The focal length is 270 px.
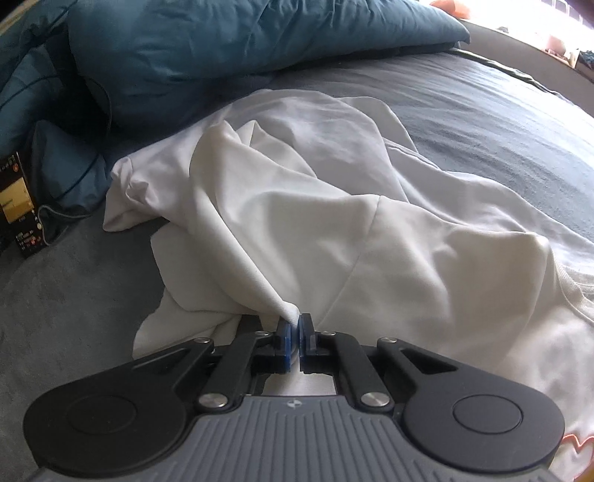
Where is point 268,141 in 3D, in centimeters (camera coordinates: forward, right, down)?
(25.5, -2.6, -11.5)

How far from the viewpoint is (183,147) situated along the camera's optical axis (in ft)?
0.976

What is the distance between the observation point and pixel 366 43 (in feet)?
1.384

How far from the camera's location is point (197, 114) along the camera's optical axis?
1.269 ft

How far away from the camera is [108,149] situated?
12.83 inches

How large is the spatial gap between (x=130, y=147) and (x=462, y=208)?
44.5 cm

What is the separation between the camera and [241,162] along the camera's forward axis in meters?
0.192

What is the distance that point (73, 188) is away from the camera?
11.19 inches

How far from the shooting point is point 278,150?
247mm

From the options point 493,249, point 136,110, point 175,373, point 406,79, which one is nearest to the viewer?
point 175,373

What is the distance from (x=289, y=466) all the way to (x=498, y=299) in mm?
161

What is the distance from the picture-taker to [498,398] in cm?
5.0

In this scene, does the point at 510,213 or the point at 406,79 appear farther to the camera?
the point at 406,79

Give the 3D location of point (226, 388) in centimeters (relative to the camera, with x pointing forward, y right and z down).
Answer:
(6.3, -1.7, 3.2)

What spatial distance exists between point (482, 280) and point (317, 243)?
10.9 cm

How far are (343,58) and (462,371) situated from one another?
61.1cm

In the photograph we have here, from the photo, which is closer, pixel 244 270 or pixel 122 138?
pixel 244 270

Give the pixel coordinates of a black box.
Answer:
[16, 200]
